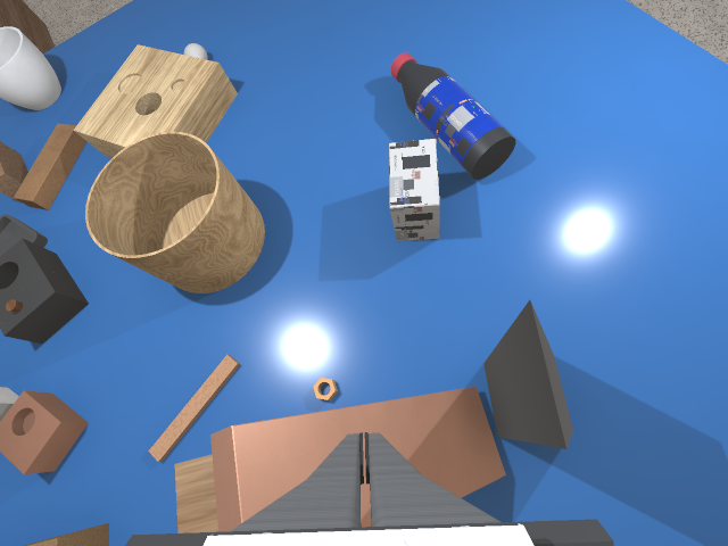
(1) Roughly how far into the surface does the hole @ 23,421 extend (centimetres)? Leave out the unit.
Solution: 1.2
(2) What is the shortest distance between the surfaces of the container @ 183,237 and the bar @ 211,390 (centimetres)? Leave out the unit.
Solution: 7.6
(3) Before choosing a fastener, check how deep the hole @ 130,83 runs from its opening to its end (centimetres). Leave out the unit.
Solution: 0.3
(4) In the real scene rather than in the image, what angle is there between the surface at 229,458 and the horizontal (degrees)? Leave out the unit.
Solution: 36
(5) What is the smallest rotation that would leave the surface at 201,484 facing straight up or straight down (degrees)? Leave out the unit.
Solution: 0
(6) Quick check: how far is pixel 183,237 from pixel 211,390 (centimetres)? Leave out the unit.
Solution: 15.8
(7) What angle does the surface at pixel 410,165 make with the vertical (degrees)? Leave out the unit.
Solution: 90
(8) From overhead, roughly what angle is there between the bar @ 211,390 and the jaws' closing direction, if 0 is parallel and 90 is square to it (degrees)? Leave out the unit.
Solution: 51
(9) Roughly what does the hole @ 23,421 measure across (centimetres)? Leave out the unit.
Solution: 2.6
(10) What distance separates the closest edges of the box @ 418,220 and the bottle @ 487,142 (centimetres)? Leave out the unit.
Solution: 2.3
